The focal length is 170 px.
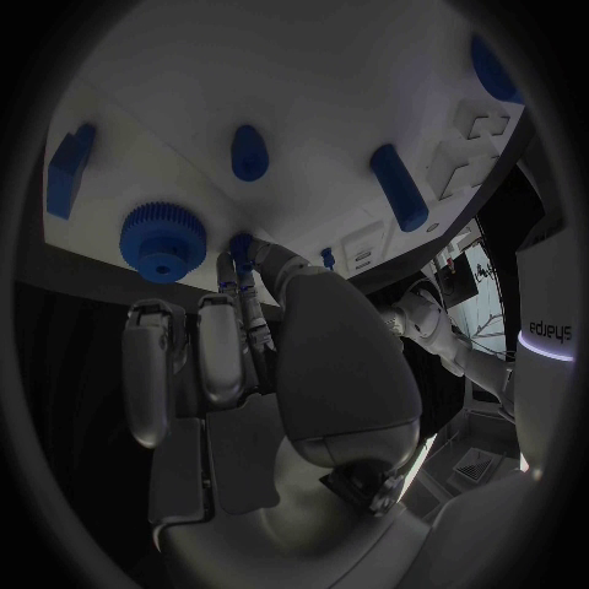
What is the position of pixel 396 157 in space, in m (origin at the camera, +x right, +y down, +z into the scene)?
(0.057, -0.058, 0.066)

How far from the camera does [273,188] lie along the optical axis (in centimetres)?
8.2

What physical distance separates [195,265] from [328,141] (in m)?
0.113

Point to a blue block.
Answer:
(69, 165)

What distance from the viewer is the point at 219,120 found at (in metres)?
0.045

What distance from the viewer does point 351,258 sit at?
0.720 ft

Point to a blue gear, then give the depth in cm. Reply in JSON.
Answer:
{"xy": [160, 233], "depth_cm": 7.7}

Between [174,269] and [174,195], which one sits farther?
[174,269]

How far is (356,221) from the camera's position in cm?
15.6

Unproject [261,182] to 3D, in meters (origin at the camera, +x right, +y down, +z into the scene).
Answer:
(-0.014, -0.045, 0.076)

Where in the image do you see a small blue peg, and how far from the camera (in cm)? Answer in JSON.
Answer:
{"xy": [241, 247], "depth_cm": 12.6}

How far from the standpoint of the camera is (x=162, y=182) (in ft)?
0.207

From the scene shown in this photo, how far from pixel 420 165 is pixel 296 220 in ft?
0.369

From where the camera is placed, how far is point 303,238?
0.522 ft

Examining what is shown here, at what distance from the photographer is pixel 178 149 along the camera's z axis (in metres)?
0.046

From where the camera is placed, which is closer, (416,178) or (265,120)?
(265,120)

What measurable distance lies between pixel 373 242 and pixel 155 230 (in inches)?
8.67

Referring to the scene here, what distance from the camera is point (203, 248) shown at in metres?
0.104

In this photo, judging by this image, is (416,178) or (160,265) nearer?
(160,265)

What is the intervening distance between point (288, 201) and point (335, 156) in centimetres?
3.5
